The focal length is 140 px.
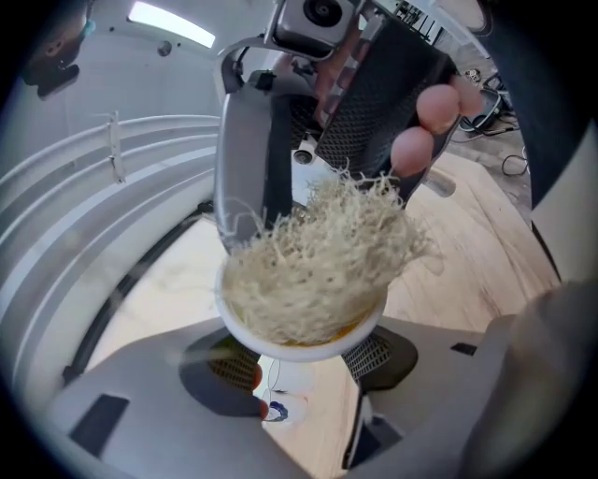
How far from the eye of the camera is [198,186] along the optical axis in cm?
111.9

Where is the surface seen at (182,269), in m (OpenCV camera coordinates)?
(-0.837, 0.207, 0.853)

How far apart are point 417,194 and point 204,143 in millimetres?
1810

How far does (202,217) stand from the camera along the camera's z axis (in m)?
1.271

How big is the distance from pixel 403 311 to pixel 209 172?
1780 mm

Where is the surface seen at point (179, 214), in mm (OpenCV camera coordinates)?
(-1031, -235, 1017)

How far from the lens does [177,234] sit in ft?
3.236

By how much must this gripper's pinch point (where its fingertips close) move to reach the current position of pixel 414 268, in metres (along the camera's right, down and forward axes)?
(0.167, -0.012, 0.065)

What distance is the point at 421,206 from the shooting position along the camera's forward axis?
0.196 metres

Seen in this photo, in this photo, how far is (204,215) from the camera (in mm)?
1274

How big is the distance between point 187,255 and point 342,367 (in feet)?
3.951

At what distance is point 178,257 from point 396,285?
1.281m

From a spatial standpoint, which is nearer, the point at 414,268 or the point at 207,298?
the point at 414,268

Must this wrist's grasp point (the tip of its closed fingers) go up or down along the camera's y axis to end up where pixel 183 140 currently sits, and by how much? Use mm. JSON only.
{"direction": "up", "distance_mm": 949}

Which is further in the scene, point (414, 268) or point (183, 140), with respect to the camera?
point (183, 140)

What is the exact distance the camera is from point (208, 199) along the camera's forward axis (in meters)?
1.388

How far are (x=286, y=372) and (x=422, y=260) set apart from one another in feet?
1.082

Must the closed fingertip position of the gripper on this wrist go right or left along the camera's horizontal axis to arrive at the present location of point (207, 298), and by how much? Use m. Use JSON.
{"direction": "left", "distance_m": 0.603}

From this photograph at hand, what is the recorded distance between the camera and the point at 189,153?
1.043 m

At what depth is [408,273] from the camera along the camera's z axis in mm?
181

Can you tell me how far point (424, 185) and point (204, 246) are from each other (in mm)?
1350

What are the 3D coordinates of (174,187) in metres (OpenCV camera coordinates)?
(-1.035, -0.453, 0.920)

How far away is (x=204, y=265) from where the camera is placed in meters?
0.959
